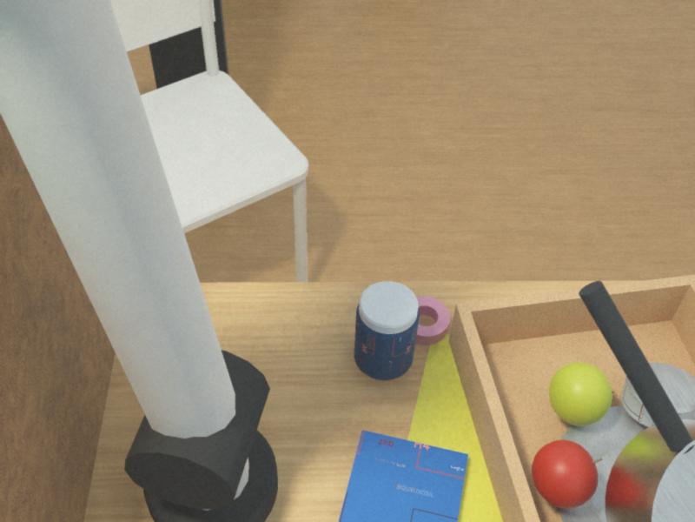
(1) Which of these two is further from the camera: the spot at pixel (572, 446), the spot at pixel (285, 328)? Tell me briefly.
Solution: It would be the spot at pixel (285, 328).
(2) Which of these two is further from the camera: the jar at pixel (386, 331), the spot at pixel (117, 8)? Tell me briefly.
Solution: It would be the spot at pixel (117, 8).
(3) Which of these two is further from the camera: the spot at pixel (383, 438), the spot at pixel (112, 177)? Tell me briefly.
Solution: It would be the spot at pixel (383, 438).
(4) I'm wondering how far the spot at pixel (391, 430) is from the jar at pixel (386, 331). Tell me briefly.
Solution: Roughly 4.7 in.
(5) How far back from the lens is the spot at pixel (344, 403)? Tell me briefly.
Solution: The camera is 37.9 in from the spot at pixel (344, 403).
